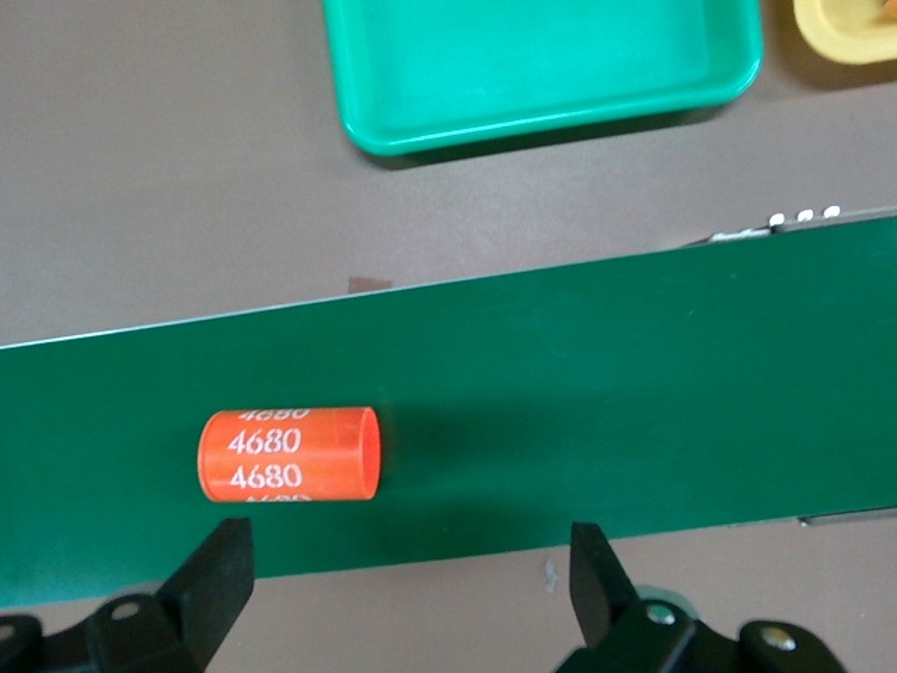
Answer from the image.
Left/right direction to push the green tray at (430, 73) to the yellow tray at (851, 31): right.
The side of the image the orange cylinder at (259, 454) must move toward to reach the green tray at (430, 73) is the right.
The vertical direction in the picture that takes the yellow tray at (851, 31) to the orange cylinder is down.
